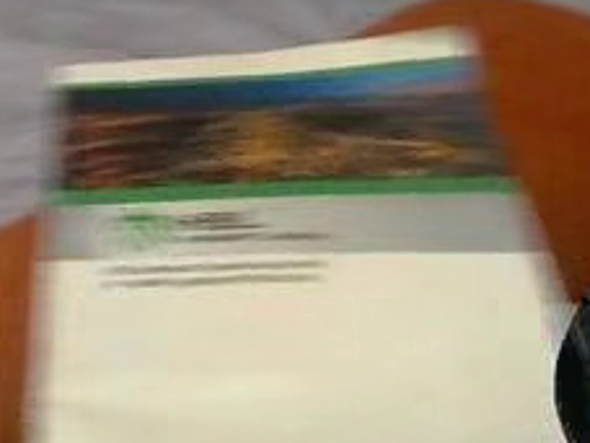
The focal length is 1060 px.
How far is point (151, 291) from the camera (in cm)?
39.6
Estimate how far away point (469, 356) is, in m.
0.377
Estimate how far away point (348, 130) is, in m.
0.458
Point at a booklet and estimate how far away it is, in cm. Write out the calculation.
Position in the image: (298, 423)
Edge pixels: (34, 327), (547, 327)
Size in pixels = 547 - 34 = 513 px
Real size: about 18.7 cm
Depth = focal length * real size / size in pixels = 1060 * 18.7 / 513 = 38.6 cm
